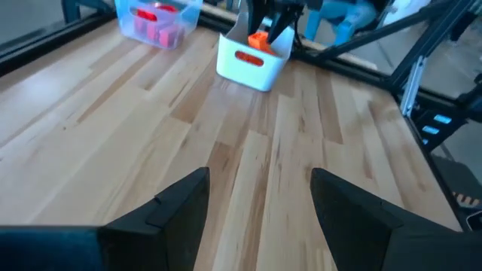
Is the white bin at x=257, y=76 within a radius of 67 cm around the gripper fingertips? -> yes
